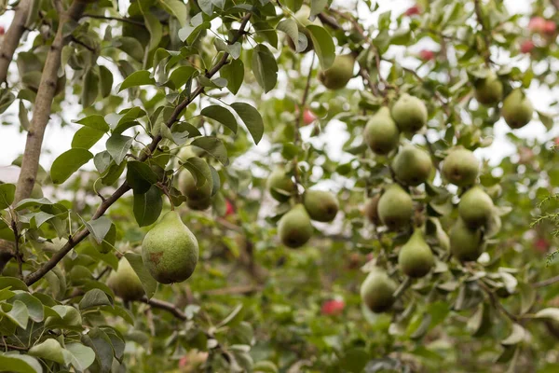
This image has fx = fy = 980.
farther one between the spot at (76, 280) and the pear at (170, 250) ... The spot at (76, 280).
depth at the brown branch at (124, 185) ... 4 feet.
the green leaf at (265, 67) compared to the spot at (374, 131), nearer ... The green leaf at (265, 67).
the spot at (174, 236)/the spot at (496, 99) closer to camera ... The spot at (174, 236).
